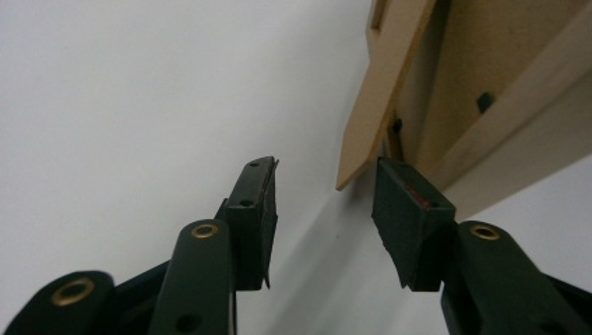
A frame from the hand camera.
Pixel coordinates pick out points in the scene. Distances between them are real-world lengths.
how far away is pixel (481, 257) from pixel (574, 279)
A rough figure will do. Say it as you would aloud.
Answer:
ten centimetres
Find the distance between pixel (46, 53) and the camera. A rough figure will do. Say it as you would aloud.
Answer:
eighteen centimetres
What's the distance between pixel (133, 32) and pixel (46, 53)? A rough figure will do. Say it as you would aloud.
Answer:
five centimetres
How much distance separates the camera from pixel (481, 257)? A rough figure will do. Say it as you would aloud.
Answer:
six centimetres
